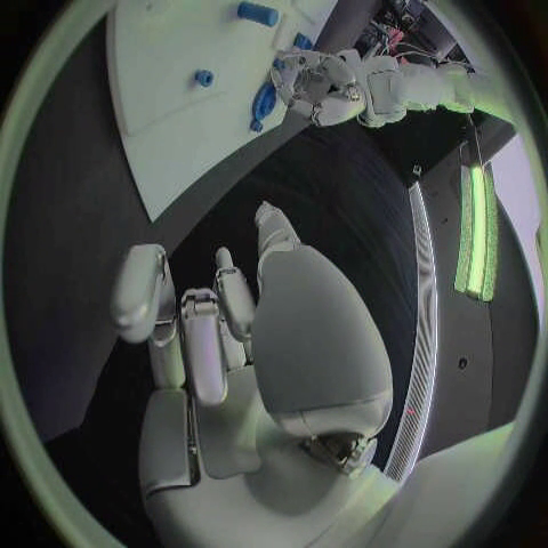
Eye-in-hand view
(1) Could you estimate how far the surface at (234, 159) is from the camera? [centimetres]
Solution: It's 29.3 centimetres away.
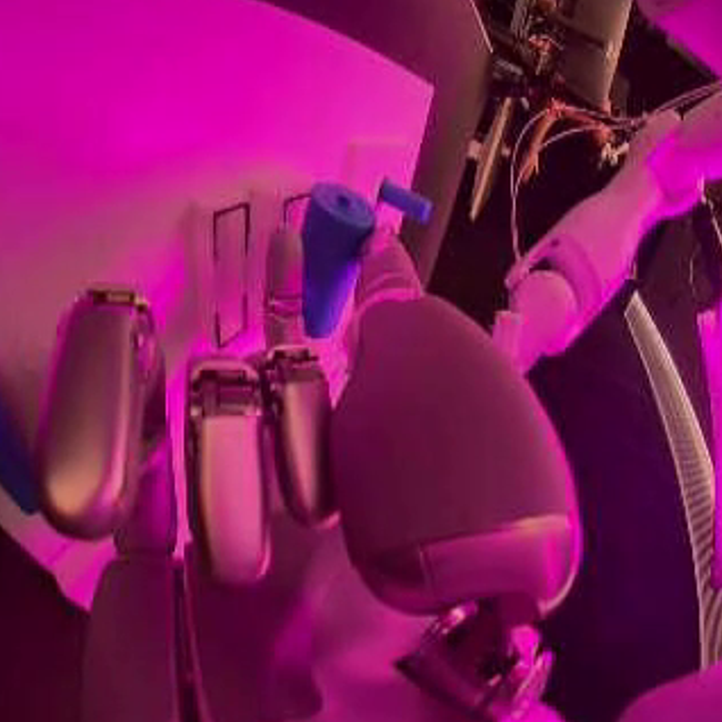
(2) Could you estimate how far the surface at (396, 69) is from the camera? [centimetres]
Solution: It's 18.7 centimetres away.
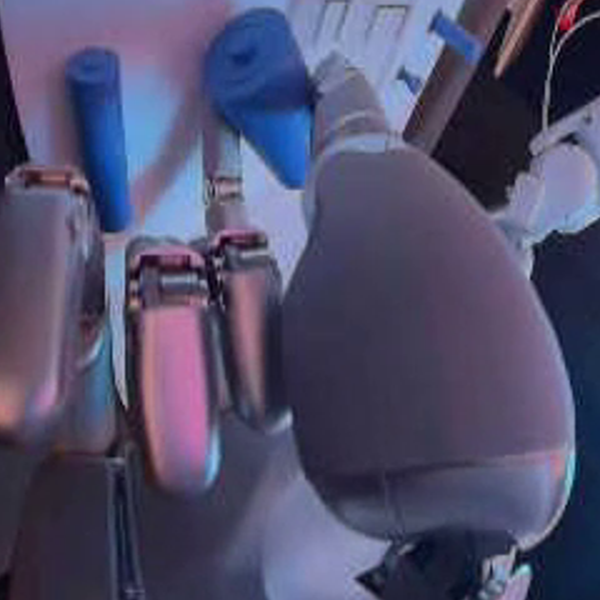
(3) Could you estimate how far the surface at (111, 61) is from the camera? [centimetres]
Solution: It's 6.9 centimetres away.
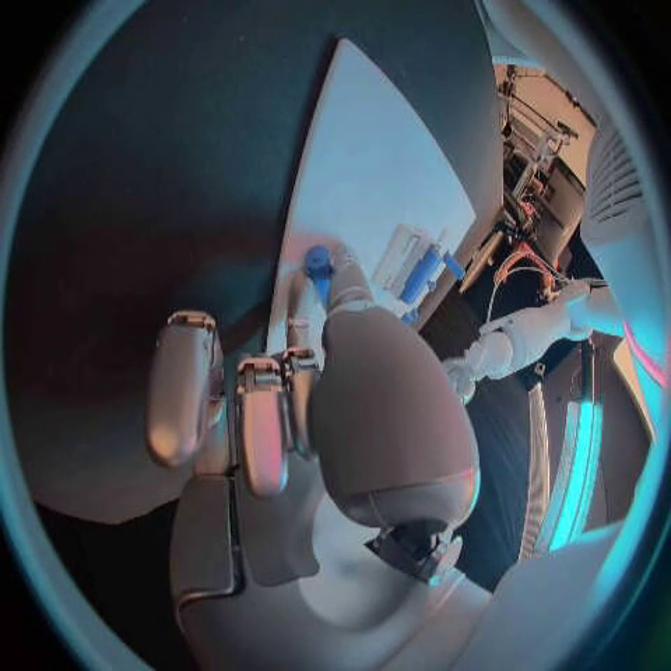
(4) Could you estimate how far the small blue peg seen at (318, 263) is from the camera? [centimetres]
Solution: It's 11.1 centimetres away.
